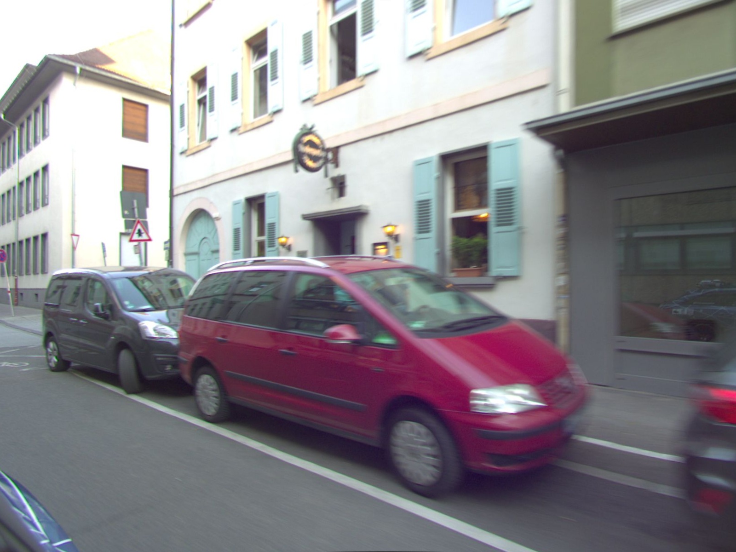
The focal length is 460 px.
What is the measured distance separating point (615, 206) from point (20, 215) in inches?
1333

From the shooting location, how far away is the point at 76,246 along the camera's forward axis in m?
20.8

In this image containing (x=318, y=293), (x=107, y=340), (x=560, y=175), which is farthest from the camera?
(x=107, y=340)

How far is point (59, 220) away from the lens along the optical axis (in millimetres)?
22948

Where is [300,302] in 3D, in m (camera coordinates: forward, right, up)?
(4.27, -0.62, -0.24)

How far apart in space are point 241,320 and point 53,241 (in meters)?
24.0

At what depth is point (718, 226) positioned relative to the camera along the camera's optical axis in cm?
901

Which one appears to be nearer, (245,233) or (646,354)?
(646,354)

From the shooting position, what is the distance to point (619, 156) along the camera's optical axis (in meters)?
5.58

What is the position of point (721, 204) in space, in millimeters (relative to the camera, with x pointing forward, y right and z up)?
(8948, 7151, 1411)

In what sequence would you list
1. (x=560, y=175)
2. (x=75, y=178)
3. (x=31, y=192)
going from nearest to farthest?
(x=560, y=175)
(x=75, y=178)
(x=31, y=192)

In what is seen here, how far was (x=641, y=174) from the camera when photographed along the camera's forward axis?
5.40m

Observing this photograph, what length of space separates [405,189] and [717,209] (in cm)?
654

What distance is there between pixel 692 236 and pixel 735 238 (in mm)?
715

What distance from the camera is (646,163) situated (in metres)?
5.31

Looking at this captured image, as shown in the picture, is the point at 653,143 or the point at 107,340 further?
the point at 107,340

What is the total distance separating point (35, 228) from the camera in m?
26.0

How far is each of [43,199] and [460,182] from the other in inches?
1012

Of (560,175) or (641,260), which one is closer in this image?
(641,260)

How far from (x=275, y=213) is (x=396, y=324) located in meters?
6.07

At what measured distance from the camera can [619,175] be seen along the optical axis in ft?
18.3

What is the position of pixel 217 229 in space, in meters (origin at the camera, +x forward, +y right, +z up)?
(12.42, -3.99, 1.20)

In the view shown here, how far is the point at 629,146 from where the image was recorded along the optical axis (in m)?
5.50
